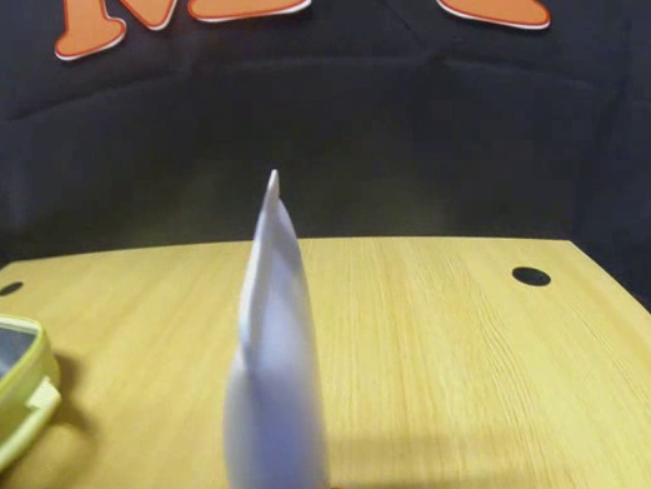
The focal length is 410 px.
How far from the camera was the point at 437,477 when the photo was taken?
0.737 ft

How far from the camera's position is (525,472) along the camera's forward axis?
218 millimetres

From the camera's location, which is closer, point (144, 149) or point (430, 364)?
point (430, 364)

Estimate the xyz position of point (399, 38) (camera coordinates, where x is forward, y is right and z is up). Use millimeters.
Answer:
(444, 100, 301)

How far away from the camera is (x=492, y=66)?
456 millimetres

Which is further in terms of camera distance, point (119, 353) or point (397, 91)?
point (397, 91)

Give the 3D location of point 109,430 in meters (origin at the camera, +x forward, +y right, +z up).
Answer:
(0.269, -0.182, -0.173)

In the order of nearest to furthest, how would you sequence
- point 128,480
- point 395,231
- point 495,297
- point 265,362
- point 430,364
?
point 265,362 < point 128,480 < point 430,364 < point 495,297 < point 395,231

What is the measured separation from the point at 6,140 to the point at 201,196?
1.219 ft

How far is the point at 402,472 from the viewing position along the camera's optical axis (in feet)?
0.760

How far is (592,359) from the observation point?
0.330m

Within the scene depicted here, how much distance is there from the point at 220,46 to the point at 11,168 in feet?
1.398

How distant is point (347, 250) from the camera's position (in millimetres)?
583

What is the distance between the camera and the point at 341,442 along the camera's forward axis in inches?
10.33

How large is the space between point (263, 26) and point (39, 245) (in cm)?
59.0

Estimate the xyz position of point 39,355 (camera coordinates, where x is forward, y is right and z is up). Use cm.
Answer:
(27.8, -25.3, -10.1)

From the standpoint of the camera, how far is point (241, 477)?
0.283 ft

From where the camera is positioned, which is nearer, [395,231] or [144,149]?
[144,149]

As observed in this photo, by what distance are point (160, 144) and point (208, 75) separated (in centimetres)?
13.5

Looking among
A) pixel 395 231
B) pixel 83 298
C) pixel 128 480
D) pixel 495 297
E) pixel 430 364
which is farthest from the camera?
pixel 395 231

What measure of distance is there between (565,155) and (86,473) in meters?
0.715

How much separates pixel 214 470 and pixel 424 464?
15.3 centimetres

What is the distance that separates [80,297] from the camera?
1.666 ft
